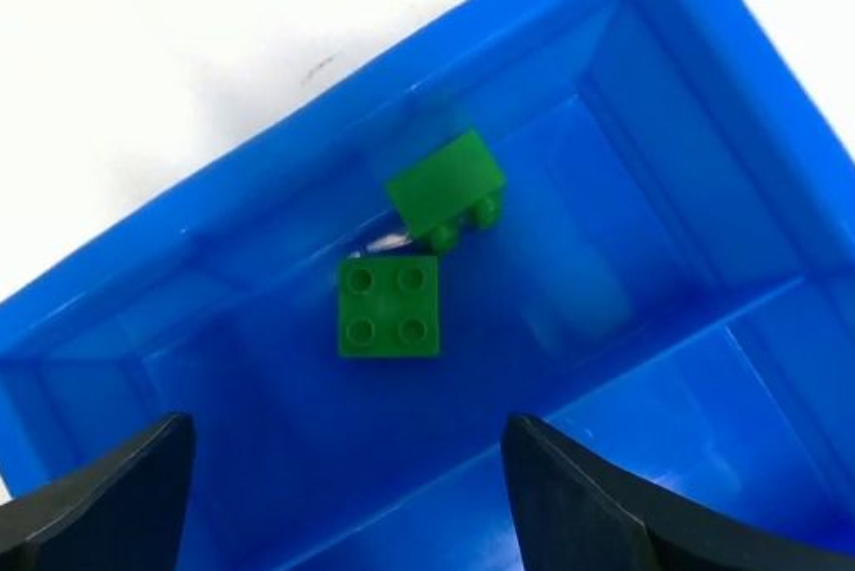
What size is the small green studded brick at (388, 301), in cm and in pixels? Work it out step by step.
Physical size ≈ 3.1 cm
Edges: (388, 256), (388, 356)
Size in pixels = 356 - 256 = 100 px
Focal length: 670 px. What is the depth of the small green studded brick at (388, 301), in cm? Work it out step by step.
Distance = focal length × physical size / size in pixels = 670 × 3.1 / 100 = 20.8 cm
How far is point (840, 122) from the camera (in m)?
0.21
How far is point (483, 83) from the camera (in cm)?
16.5
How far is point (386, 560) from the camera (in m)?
0.22
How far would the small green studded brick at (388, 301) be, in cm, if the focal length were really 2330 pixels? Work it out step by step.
Distance = focal length × physical size / size in pixels = 2330 × 3.1 / 100 = 72.2 cm
